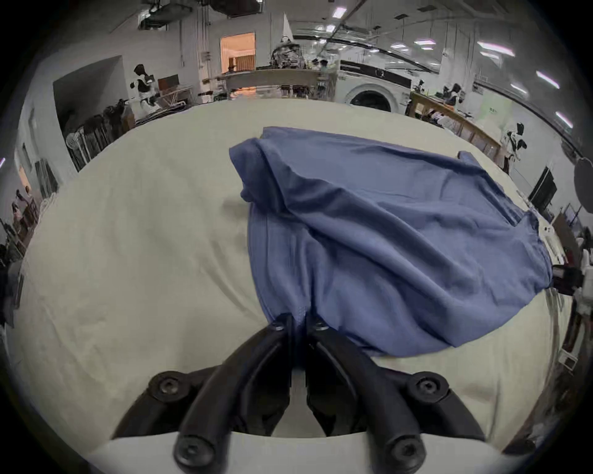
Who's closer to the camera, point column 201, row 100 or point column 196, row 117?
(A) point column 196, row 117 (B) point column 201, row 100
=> A
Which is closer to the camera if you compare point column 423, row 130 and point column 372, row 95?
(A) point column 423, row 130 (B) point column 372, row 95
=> A
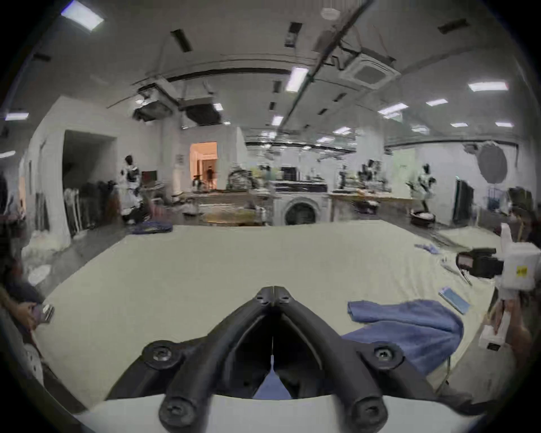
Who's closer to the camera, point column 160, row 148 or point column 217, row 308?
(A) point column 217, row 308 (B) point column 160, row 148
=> A
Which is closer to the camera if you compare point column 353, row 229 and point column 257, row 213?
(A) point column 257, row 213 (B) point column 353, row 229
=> B
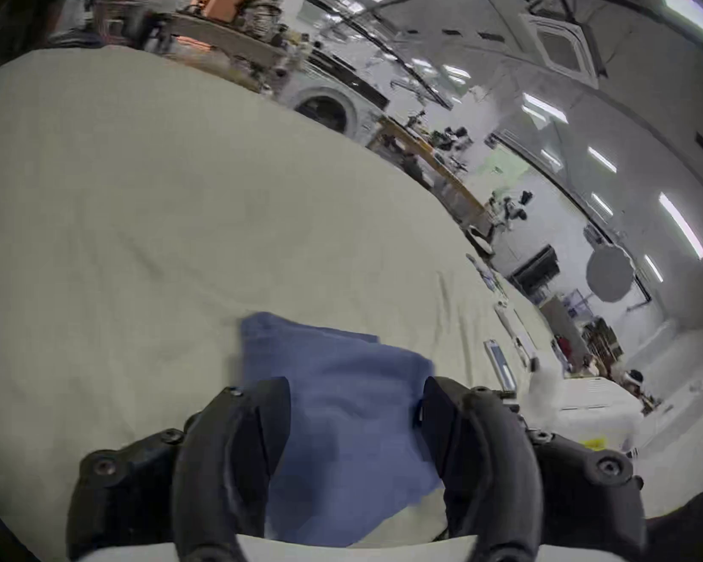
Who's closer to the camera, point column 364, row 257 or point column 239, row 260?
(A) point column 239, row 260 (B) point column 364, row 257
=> A
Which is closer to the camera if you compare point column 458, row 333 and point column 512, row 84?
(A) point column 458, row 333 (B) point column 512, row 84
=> A
